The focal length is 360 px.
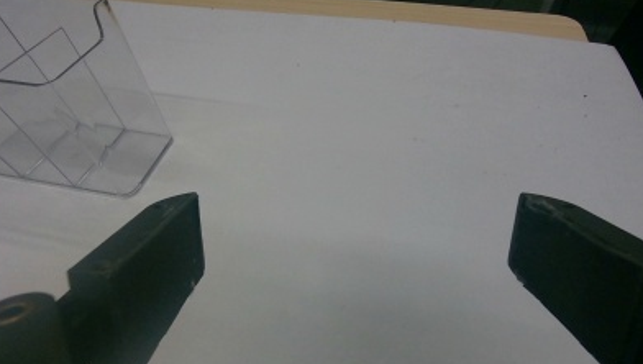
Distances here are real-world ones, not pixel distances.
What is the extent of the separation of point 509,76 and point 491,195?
0.426 feet

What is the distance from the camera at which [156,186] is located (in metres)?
0.234

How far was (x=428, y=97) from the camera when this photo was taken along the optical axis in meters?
0.279

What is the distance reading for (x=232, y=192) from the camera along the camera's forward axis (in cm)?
22.8

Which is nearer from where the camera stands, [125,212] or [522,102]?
[125,212]

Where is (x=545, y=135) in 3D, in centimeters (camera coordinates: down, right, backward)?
(-3.3, 15.7, -24.9)

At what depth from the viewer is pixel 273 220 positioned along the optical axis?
214 millimetres

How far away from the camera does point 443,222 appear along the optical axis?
0.682 ft

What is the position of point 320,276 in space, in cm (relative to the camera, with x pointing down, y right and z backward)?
(5.0, 0.0, -19.0)

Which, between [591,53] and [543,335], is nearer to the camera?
[543,335]

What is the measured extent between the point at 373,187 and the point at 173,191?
12.9cm

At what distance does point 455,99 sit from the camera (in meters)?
0.277

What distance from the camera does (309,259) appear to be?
7.73 inches

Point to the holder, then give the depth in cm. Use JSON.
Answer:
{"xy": [59, 113], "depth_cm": 18.1}

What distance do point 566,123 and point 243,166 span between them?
9.11 inches

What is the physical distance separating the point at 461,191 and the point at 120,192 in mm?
218

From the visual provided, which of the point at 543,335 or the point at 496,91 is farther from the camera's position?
the point at 496,91

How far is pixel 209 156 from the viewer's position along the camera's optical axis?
0.817 ft
